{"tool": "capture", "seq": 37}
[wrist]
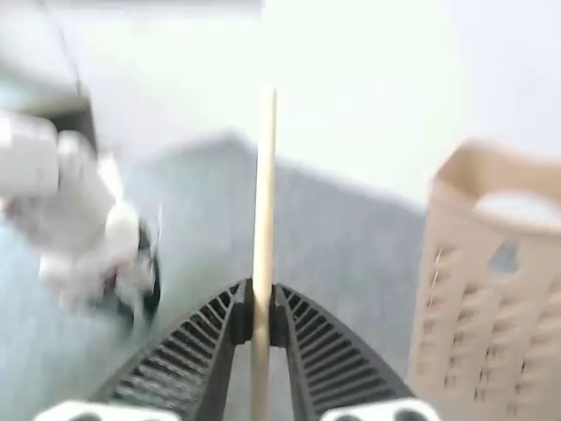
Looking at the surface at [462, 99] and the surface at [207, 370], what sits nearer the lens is the surface at [207, 370].
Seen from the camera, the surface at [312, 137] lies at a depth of 607 mm.
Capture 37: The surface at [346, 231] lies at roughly 468 mm from the camera.
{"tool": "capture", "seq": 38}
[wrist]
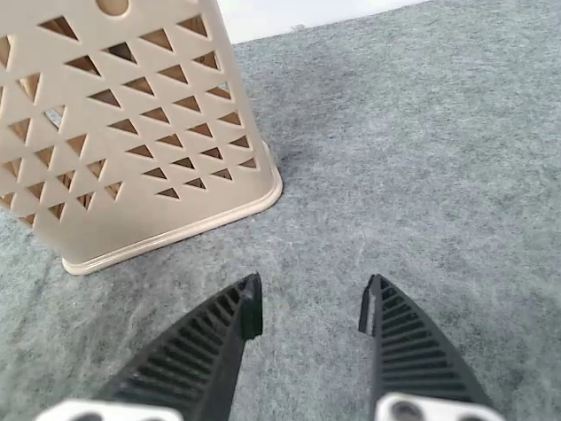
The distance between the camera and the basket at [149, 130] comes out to 206 mm.
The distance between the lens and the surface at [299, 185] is 240 mm.
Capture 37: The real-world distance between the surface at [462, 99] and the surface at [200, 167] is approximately 373 mm.
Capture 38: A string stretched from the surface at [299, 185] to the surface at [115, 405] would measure 178 mm.
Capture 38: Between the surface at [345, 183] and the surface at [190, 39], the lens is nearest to the surface at [190, 39].
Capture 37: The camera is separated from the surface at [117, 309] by 335 mm.
